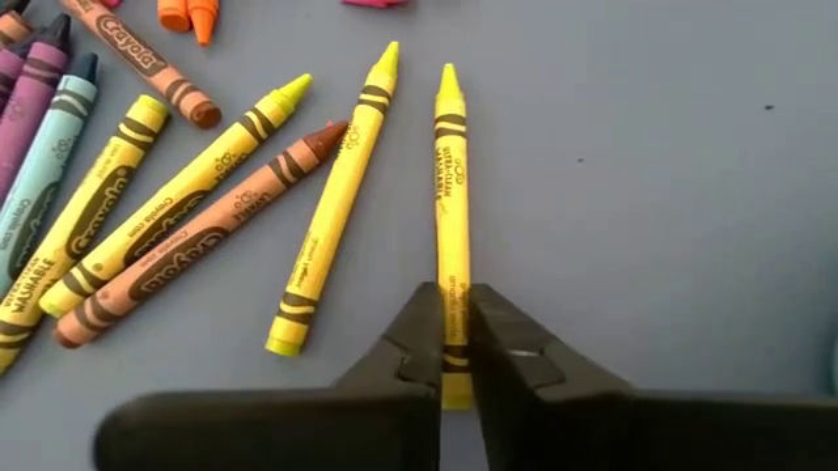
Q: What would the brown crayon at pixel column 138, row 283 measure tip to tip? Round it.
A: 9 cm.
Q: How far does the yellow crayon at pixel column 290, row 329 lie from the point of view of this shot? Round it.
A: 10 cm.
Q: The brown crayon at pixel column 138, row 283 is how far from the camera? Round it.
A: 11 cm.
